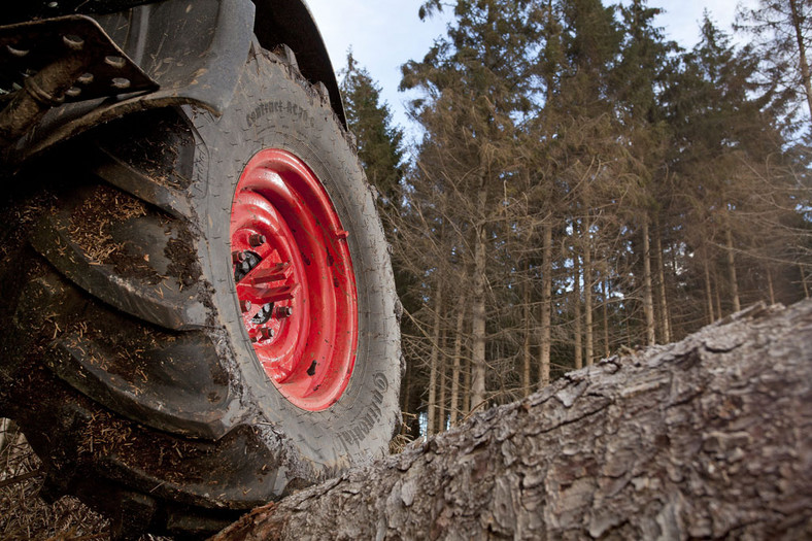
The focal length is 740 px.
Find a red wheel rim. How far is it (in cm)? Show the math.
Location: (295, 278)
Edge pixels: (270, 148), (319, 408)
Size in pixels = sqrt((319 - 270)**2 + (408 - 148)**2) = 265 px
Real size ~ 96.8 cm
Depth = focal length * real size / size in pixels = 740 * 96.8 / 265 = 270.3 cm
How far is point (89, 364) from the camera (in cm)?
173.5
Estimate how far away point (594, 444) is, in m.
1.406
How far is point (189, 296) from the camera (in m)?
1.826
